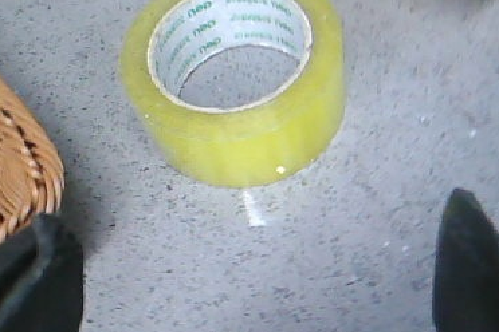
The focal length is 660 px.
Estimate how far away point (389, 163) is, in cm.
32.7
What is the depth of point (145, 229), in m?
0.33
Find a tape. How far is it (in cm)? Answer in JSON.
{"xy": [223, 8], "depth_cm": 35.6}
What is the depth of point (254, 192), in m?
0.33
